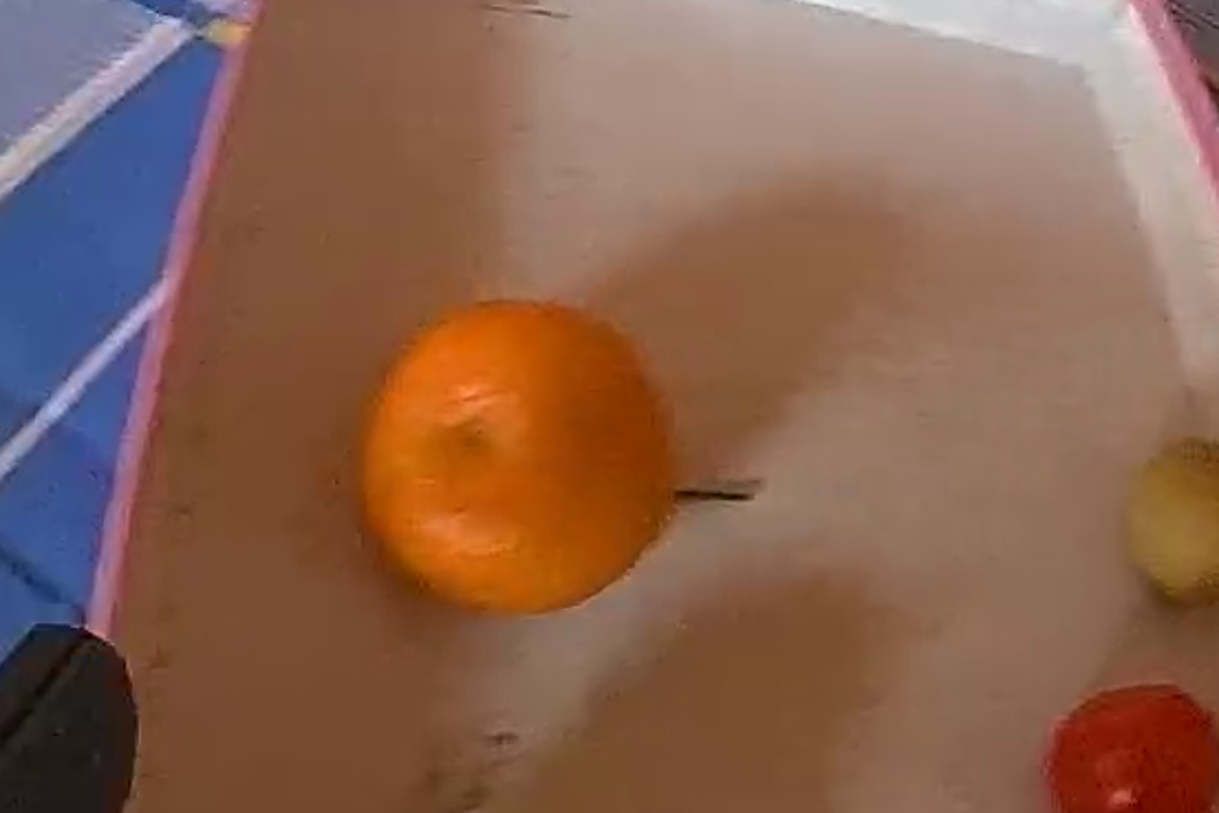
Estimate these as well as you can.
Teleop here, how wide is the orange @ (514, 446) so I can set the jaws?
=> 4.0 centimetres
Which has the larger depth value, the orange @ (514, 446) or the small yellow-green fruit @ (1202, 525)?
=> The small yellow-green fruit
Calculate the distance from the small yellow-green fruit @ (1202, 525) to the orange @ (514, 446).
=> 11.6 centimetres
